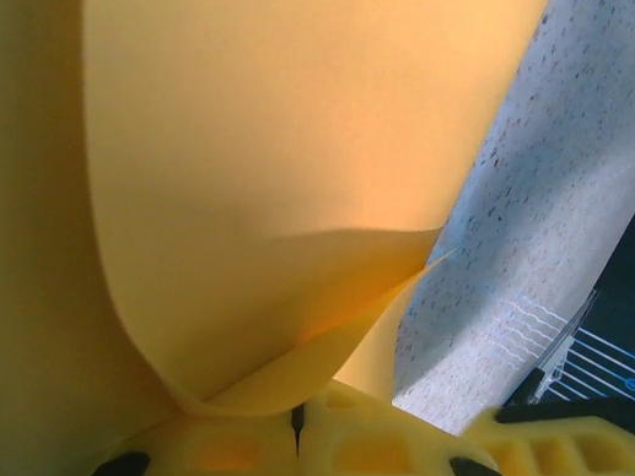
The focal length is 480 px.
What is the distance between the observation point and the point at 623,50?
176 mm

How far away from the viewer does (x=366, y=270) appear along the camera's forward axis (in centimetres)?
9.9

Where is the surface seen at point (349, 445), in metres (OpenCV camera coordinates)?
(0.005, 0.030, 0.071)

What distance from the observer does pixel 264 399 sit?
79mm

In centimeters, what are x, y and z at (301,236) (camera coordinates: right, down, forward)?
(-0.3, 0.0, 7.5)

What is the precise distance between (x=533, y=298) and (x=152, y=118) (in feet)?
0.91

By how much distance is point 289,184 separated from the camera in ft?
0.22

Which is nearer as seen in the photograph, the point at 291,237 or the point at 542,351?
the point at 291,237

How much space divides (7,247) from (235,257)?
1.17 inches

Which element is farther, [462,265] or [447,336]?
[447,336]

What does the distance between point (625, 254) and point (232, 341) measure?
0.67 m

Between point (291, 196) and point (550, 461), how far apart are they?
0.340 feet

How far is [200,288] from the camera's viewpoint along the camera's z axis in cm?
6.4

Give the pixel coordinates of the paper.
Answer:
[268, 117]

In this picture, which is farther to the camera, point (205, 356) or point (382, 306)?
point (382, 306)

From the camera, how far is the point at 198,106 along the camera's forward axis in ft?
0.16

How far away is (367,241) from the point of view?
0.306 feet

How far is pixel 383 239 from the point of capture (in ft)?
0.32
